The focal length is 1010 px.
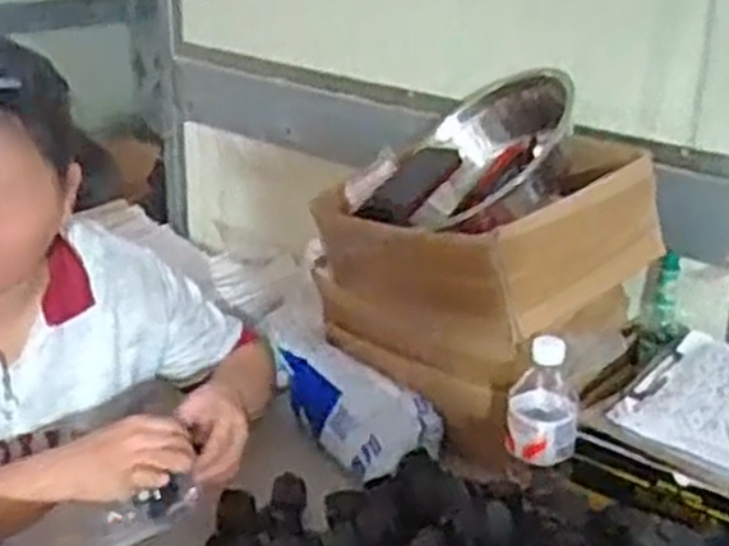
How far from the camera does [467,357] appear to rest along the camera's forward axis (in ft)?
3.621

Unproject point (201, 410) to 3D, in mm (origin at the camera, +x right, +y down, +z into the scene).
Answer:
(-172, 145, 1075)

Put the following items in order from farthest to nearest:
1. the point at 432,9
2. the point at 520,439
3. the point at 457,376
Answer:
the point at 432,9
the point at 457,376
the point at 520,439

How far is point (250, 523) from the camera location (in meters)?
1.019

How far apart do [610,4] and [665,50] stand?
0.330 ft

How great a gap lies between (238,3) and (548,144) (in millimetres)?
726

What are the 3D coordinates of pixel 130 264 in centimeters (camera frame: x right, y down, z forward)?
(-28.1, -1.0, 123.0)

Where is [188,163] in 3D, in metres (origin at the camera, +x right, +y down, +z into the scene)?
(-0.317, -0.197, 1.839)

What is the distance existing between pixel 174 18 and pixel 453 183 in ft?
2.478

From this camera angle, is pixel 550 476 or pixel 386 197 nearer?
pixel 550 476

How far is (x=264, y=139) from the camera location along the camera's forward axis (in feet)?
5.617

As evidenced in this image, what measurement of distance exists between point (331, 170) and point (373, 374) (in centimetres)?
51.1

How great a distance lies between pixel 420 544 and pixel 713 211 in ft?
2.026

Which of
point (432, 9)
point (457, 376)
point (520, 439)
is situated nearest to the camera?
point (520, 439)

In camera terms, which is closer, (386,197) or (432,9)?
(386,197)

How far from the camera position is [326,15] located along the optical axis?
155.9 cm

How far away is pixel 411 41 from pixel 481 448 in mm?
629

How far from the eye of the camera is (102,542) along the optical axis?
1005 millimetres

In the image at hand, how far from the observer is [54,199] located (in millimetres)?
1052

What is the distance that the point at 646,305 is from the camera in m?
1.243

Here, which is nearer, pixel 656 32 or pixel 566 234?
pixel 566 234

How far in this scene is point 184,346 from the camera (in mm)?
1257

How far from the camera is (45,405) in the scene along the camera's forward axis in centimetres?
118.6
